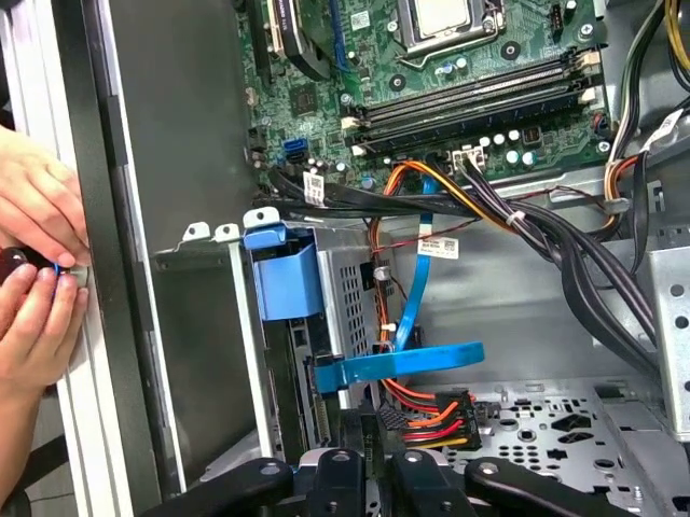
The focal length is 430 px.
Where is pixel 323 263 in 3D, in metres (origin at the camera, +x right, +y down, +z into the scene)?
(-0.008, -0.001, 0.186)

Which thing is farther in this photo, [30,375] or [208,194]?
[30,375]

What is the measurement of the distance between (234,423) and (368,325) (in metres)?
0.107

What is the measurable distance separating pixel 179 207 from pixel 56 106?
1.027 ft

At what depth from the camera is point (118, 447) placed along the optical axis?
0.437 meters

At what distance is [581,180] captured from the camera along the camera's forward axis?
0.895 ft

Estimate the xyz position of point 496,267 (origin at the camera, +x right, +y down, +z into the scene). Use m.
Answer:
(0.109, 0.002, 0.303)

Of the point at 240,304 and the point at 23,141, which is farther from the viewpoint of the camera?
the point at 23,141

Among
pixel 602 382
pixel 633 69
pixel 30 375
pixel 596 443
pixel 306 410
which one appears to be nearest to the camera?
pixel 306 410

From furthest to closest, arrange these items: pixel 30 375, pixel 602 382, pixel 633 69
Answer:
pixel 30 375
pixel 602 382
pixel 633 69

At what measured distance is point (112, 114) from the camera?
0.632 feet

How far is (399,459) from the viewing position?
111mm

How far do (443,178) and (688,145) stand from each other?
0.370ft

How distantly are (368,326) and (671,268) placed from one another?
0.139m

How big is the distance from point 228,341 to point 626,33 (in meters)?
0.315

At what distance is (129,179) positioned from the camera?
0.193m

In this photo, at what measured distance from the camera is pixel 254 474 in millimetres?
100

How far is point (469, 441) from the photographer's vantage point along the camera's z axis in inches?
7.00

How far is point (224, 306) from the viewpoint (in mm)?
281

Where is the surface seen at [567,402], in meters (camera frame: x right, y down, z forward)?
(0.146, 0.090, 0.276)

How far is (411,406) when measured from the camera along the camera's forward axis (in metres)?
0.221

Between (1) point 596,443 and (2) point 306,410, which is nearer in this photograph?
(2) point 306,410

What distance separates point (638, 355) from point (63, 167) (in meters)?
0.488
